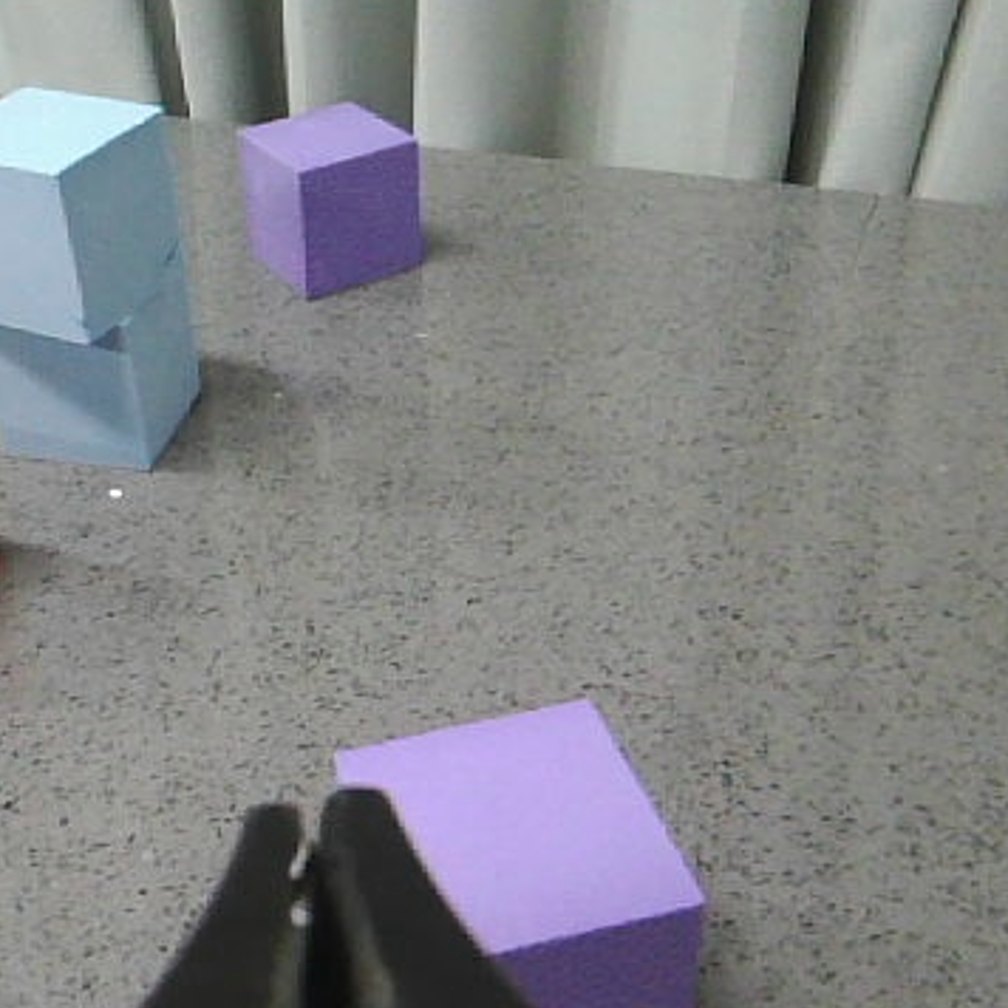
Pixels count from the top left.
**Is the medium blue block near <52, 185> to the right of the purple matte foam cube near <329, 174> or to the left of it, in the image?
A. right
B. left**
B.

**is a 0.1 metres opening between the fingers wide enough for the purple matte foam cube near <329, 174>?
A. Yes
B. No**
A.

